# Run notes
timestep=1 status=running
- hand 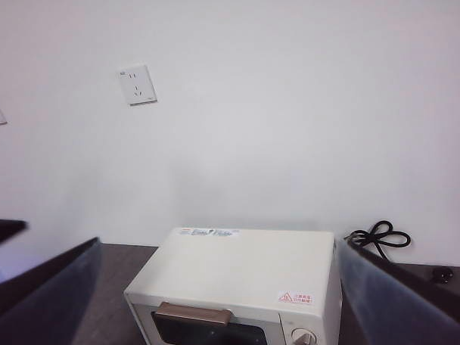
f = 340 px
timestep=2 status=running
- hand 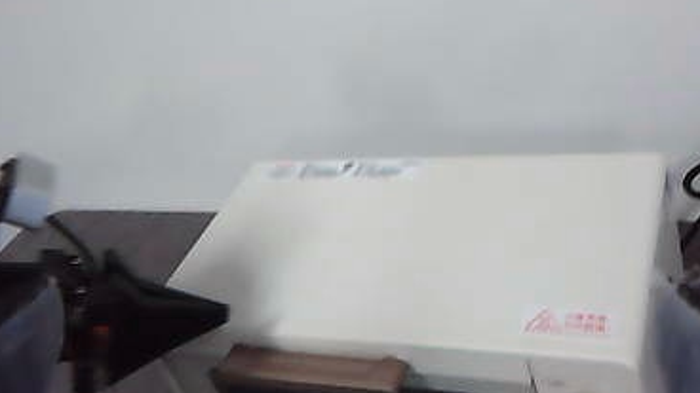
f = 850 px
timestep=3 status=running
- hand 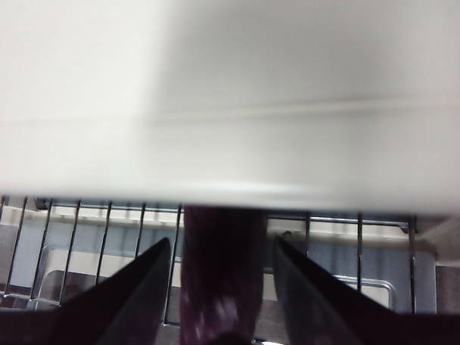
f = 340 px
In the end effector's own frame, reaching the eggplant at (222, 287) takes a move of 0.1 cm to the left, 1.1 cm down and 1.1 cm back.
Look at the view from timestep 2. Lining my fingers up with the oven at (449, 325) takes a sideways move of 5.3 cm to the right.
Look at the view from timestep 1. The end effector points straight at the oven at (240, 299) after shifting 2.8 cm to the right and 30.6 cm down.
